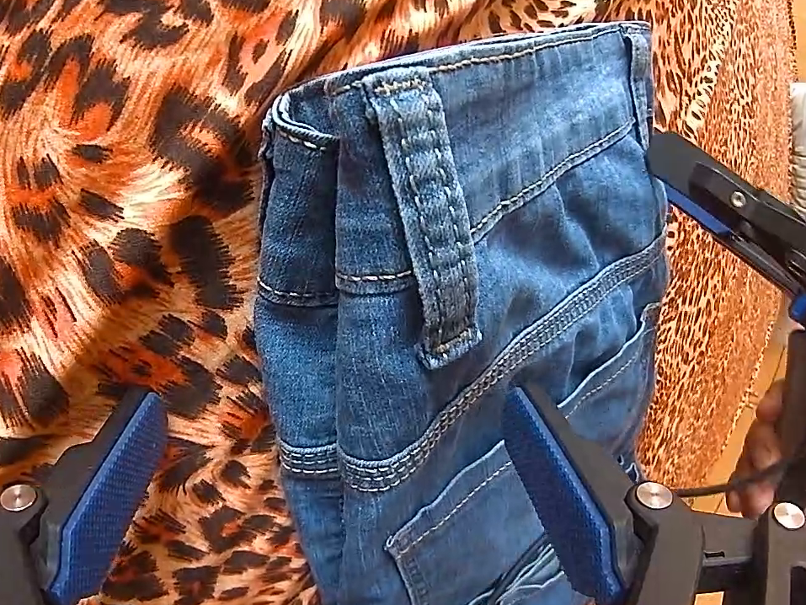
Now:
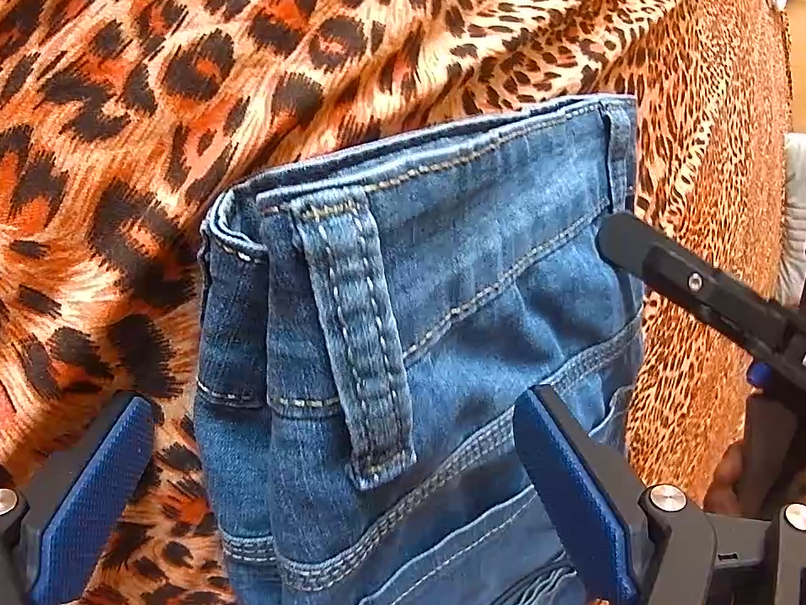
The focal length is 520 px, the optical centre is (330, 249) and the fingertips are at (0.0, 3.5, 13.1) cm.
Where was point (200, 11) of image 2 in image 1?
out of view
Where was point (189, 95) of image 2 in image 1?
[243, 7]
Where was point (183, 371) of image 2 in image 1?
[243, 278]
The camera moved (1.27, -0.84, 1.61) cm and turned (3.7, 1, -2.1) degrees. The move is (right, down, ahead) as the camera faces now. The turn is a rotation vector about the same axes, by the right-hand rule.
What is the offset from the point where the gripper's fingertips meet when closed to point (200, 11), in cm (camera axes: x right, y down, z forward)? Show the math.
Same point in image 1: out of view, so can't triangulate
Estimated depth: about 11.2 cm
Right of the camera: about -3.1 cm
Down from the camera: about -5.7 cm
From the fingertips = (right, down, depth) - fingertips = (-3.1, -5.7, 11.2) - (0.0, 3.5, 13.1) = (-3.1, -9.2, -1.9) cm
Would the fingertips close on that exact spot? no
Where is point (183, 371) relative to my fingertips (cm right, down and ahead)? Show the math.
Same point in image 1: (243, 278)
Lens distortion: too large to triangulate
Estimated depth: about 11.9 cm
Right of the camera: about -3.6 cm
Down from the camera: about 2.9 cm
From the fingertips = (right, down, depth) - fingertips = (-3.6, 2.9, 11.9) - (0.0, 3.5, 13.1) = (-3.6, -0.6, -1.2) cm
Would the fingertips close on that exact spot? maybe
